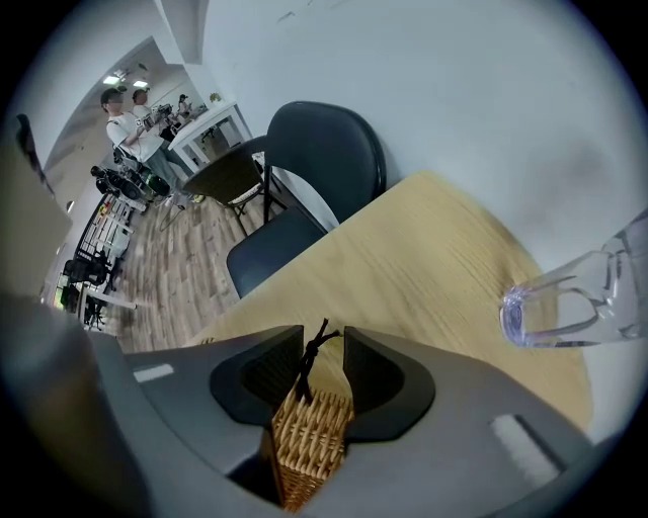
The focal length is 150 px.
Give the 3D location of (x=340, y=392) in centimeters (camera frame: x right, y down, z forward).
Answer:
(1.1, 11.4, 9.9)

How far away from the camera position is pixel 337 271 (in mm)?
142

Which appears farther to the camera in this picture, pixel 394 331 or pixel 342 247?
pixel 342 247

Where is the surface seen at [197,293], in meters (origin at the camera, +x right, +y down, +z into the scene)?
(-1.032, 0.326, 0.981)

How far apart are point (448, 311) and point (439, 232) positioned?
0.077 meters

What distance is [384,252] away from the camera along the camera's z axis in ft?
0.457

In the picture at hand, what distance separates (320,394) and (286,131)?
0.477 meters

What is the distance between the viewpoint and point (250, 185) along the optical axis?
69.0 cm

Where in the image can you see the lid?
(308, 435)

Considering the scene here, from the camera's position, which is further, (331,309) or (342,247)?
(342,247)

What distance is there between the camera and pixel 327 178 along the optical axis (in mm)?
284

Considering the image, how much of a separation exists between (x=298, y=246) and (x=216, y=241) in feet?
3.490

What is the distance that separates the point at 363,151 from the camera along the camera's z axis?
191mm

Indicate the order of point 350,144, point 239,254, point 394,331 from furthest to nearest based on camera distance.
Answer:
point 239,254
point 350,144
point 394,331

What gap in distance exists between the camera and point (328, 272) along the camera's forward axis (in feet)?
0.470

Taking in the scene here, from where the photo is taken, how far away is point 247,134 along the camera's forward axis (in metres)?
0.940

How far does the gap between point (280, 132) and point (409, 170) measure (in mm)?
333

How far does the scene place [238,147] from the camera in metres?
0.475

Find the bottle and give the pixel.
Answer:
(577, 299)
